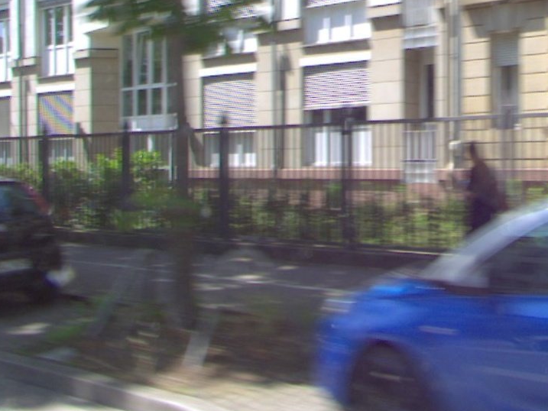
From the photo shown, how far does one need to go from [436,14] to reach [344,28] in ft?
8.78

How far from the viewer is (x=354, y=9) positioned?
18056mm

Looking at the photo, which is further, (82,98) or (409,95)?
(82,98)

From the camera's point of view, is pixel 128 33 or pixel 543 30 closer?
pixel 128 33

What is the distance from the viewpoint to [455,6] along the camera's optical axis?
15.8 metres

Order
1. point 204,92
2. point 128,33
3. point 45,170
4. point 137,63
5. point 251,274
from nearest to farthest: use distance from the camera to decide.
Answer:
point 128,33 → point 251,274 → point 45,170 → point 204,92 → point 137,63

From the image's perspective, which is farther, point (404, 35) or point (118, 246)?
point (404, 35)

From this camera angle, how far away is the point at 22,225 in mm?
8821

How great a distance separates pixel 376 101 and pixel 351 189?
7.36 metres

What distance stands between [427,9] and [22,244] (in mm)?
10751

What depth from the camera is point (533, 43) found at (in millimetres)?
14532

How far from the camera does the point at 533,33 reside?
47.6ft

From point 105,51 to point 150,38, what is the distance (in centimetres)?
1931

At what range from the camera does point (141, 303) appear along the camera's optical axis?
27.9ft

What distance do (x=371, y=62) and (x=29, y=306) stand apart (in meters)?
10.5

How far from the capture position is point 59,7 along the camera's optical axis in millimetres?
26979

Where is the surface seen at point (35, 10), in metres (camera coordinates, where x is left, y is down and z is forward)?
(7.82, -6.39, 27.43)

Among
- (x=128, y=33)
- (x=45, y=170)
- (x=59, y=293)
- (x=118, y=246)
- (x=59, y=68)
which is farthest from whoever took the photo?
(x=59, y=68)

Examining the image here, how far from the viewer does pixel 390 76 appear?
1712cm

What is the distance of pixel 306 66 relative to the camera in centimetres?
1900

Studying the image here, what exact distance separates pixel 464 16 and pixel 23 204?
33.7 feet

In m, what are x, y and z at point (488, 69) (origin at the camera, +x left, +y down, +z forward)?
(-4.51, -2.79, 15.32)

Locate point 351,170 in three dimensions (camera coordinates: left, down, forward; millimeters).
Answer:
(-1100, -471, 10565)
